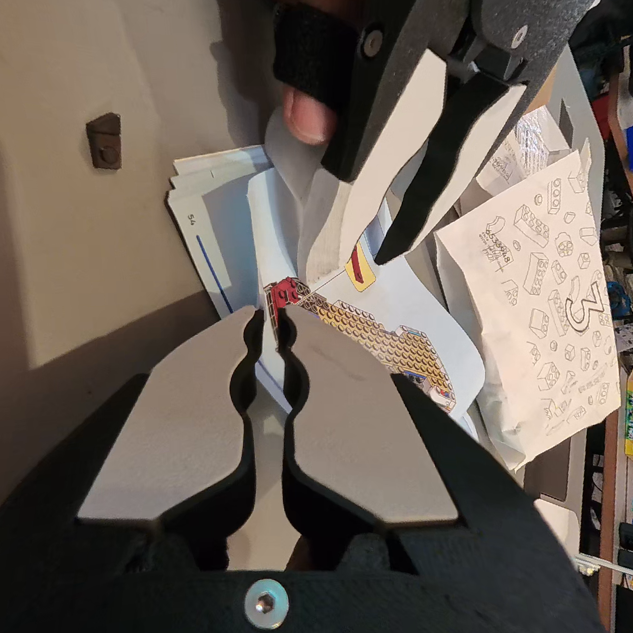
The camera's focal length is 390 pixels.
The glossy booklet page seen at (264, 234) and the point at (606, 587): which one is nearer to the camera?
the glossy booklet page seen at (264, 234)

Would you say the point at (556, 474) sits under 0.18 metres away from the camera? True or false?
false

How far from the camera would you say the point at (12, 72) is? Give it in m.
approximately 0.106 metres

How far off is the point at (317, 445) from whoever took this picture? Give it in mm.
approximately 76 millimetres

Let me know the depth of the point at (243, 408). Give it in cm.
approximately 10.2 centimetres

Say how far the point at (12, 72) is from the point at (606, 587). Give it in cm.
approximately 172.0 centimetres

